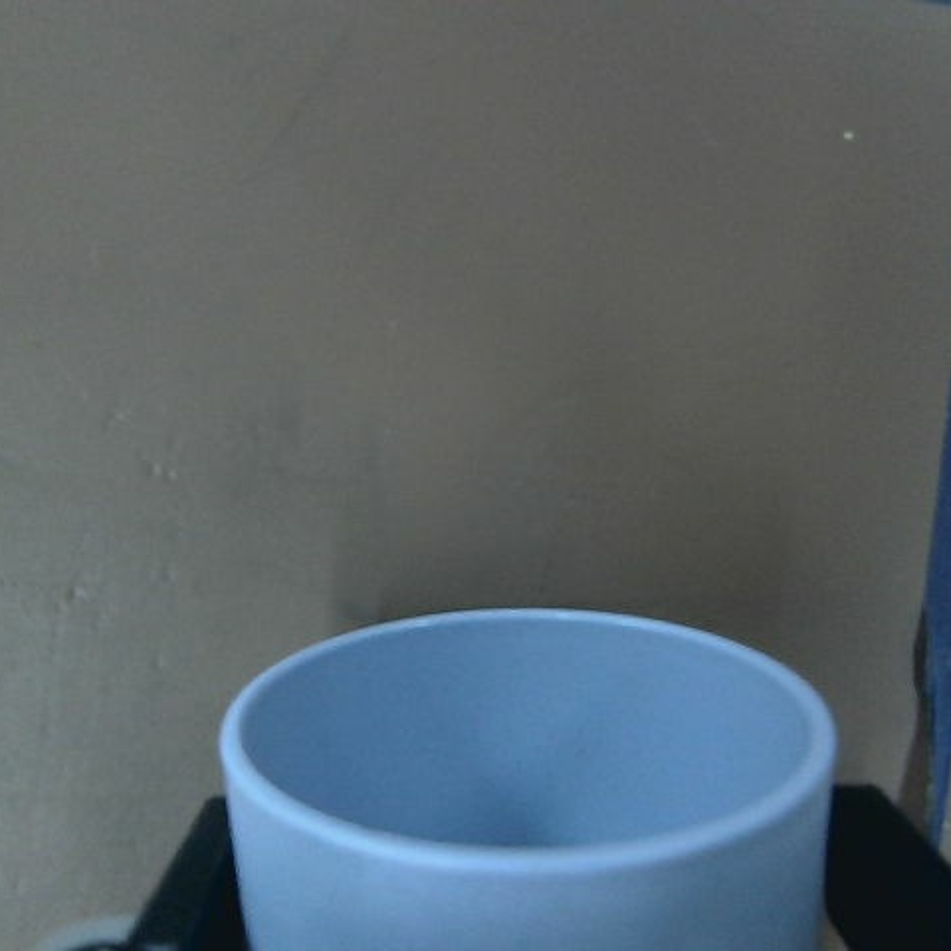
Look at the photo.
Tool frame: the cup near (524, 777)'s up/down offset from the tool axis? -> To line the gripper up with the cup near (524, 777) in its own frame, it must move 0.8 cm up.
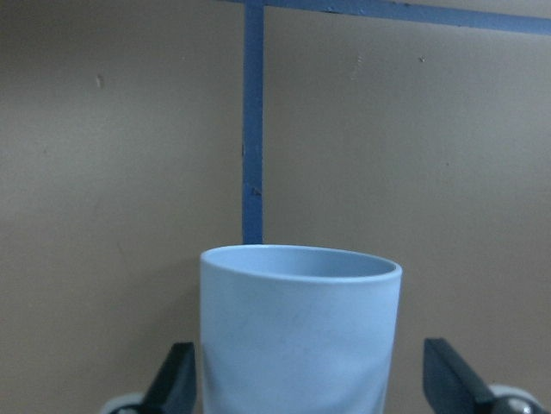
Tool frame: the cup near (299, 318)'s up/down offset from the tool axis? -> To line the gripper up with the cup near (299, 318) in its own frame, it must move 2.4 cm up.
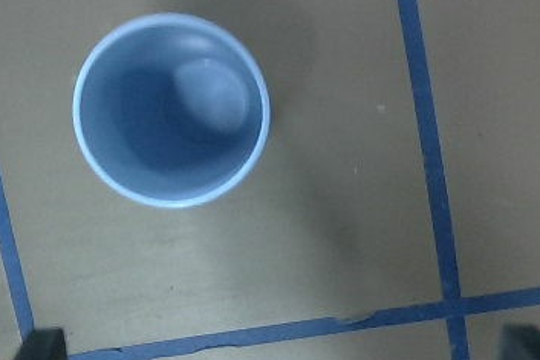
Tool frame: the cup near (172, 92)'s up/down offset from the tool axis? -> To line the gripper up with the cup near (172, 92) in its own frame, it must move 3.2 cm up.
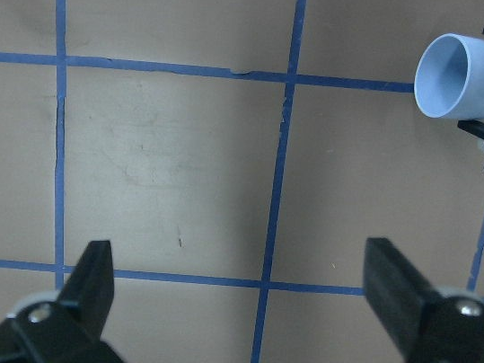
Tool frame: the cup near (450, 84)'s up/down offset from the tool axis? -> To line the gripper up with the cup near (450, 84) in its own frame, it must move 4.4 cm up.
